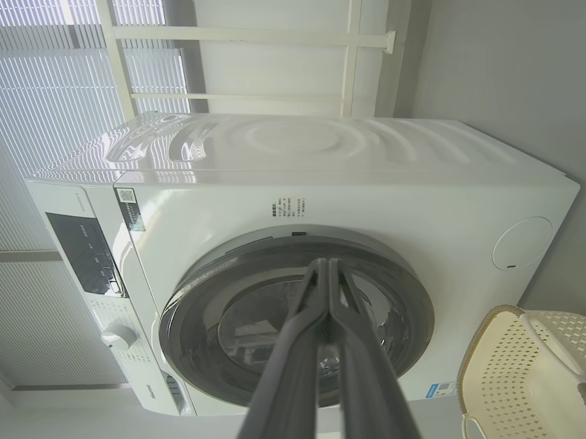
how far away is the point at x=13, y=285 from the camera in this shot It's roughly 1478 millimetres from the lens.
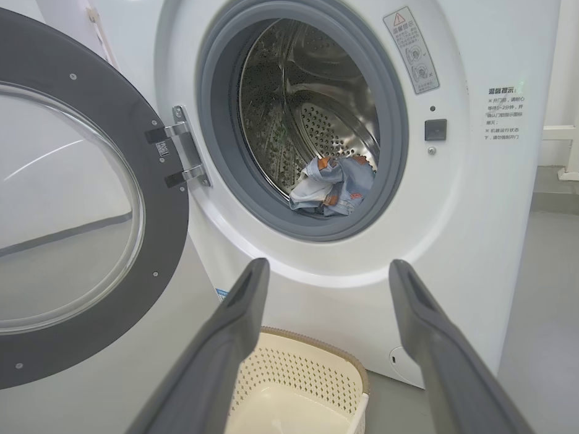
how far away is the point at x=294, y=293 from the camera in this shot It's roughly 533 millimetres from the lens.
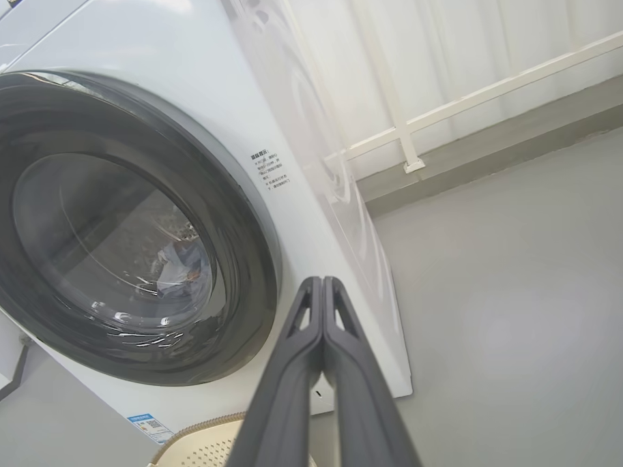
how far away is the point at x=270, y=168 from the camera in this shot It's roughly 370 millimetres from the lens.
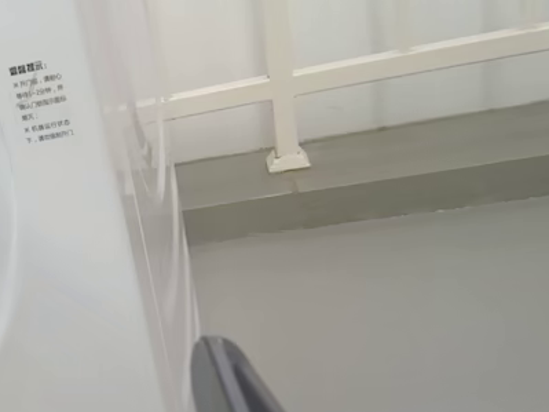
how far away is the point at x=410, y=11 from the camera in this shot It's roughly 1172 millimetres from the lens.
